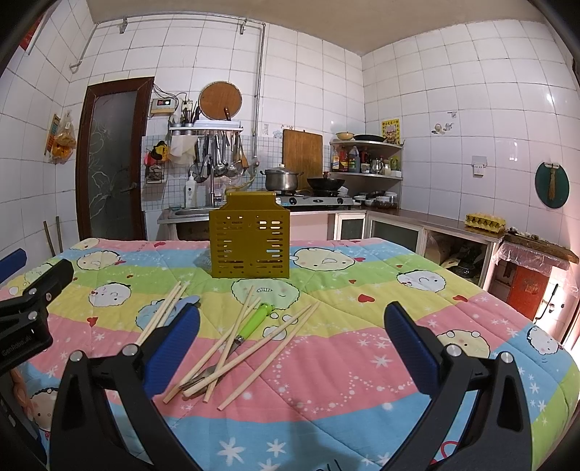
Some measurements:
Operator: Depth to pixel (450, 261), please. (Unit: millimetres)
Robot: 1232 millimetres
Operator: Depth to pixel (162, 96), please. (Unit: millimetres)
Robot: 1303 millimetres
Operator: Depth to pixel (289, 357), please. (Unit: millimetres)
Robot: 214 millimetres
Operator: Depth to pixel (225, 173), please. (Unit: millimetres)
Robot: 1649 millimetres
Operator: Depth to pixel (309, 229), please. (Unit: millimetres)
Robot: 1600 millimetres
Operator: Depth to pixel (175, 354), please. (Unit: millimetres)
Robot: 77 millimetres
